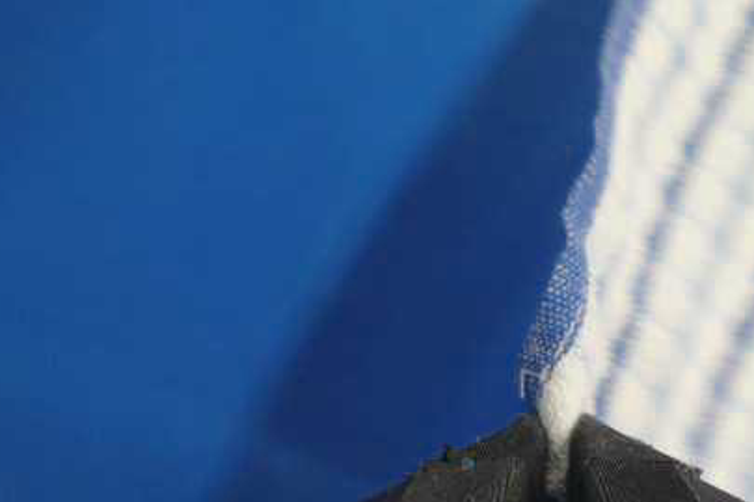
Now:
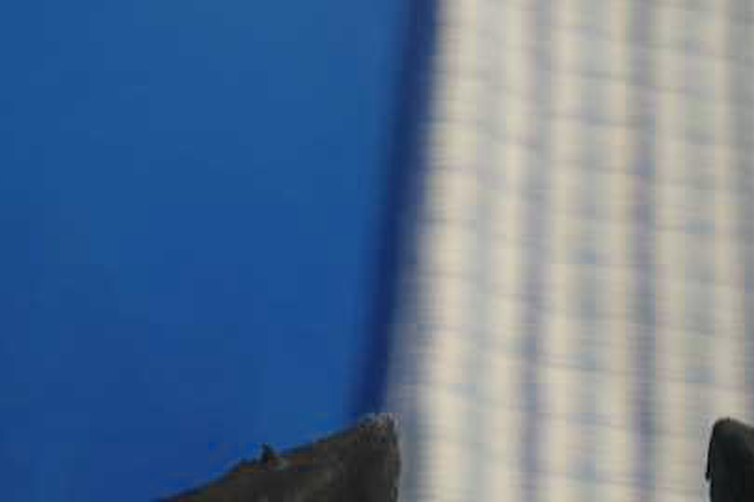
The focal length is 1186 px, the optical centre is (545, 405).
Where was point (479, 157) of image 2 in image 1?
out of view
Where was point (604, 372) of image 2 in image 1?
out of view
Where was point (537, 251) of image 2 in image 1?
out of view
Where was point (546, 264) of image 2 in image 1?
out of view
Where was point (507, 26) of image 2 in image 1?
out of view
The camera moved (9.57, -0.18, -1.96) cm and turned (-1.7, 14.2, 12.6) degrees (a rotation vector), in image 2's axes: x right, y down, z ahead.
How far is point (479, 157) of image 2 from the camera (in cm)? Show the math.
Same point in image 1: out of view, so can't triangulate
Depth by eye ≈ 27.8 cm
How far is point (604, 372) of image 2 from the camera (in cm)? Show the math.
Same point in image 1: out of view, so can't triangulate
Depth by eye ≈ 27.6 cm
